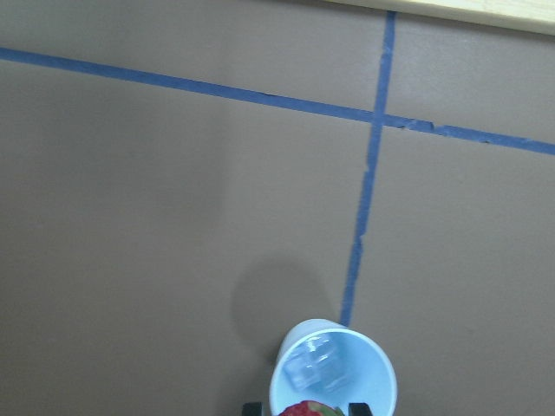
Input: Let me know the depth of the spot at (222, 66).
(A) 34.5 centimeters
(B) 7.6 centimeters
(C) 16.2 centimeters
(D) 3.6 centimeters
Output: A
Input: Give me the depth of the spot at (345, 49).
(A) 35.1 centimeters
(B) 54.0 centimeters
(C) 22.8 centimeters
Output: A
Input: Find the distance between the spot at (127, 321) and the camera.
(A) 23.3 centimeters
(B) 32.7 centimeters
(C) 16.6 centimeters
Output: B
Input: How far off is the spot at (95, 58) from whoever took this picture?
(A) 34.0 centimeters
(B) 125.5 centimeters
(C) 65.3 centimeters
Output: A
